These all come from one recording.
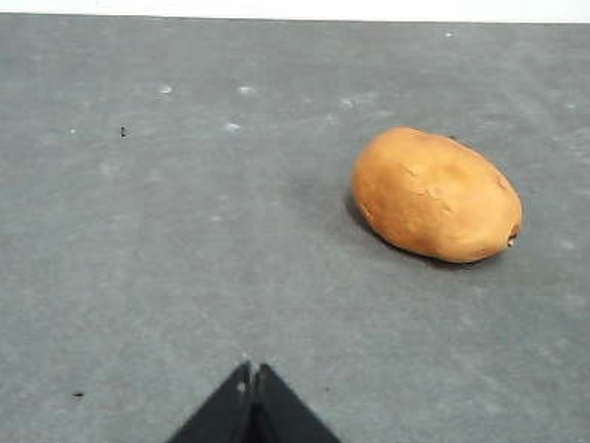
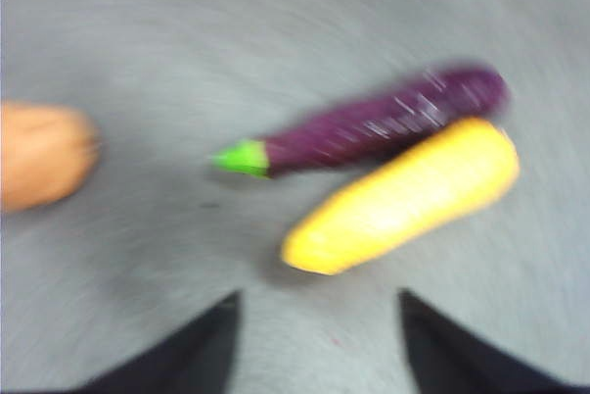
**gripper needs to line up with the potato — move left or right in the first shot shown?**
right

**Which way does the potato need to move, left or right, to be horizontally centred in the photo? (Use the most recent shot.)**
right

